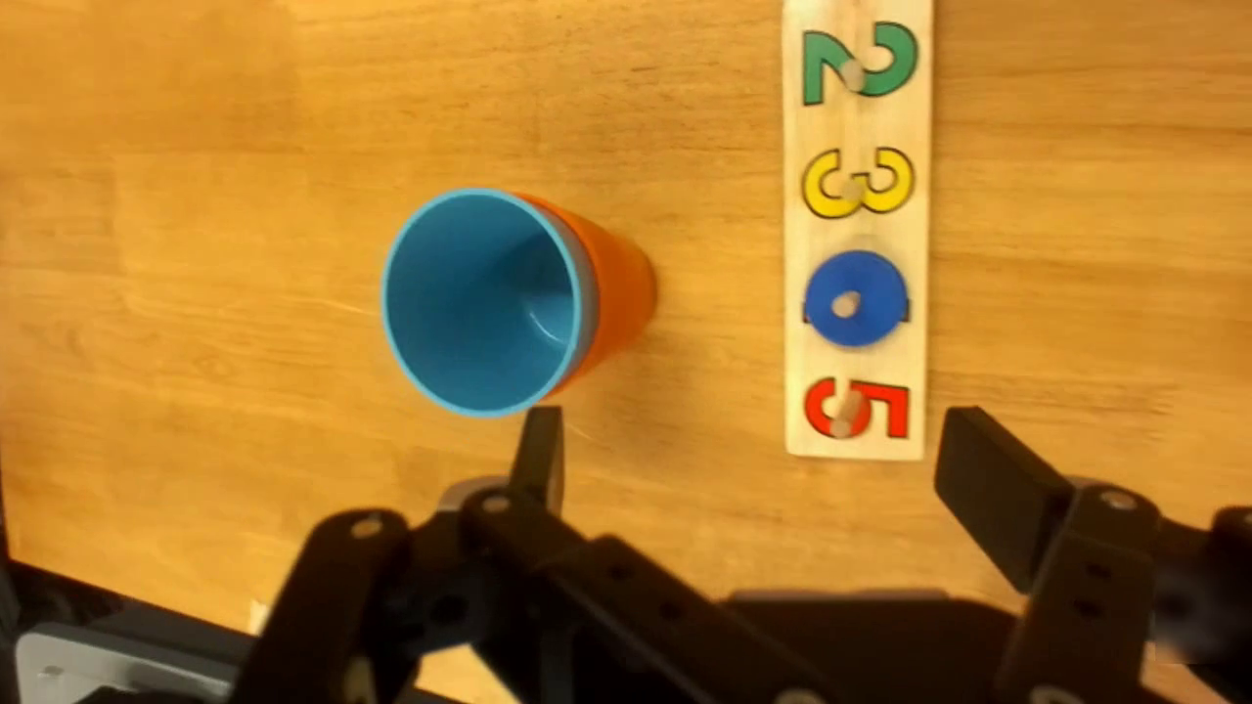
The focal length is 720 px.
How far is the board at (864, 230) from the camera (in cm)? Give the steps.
Actual span ≈ 5.4 cm
Edge pixels: (784, 230), (927, 230)
Apparent span = 927 - 784 = 143 px
Distance from the camera = focal length * actual span / apparent span = 720 * 5.4 / 143 = 27.2 cm
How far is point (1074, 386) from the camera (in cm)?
27.0
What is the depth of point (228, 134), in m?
0.414
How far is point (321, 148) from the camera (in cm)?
39.0
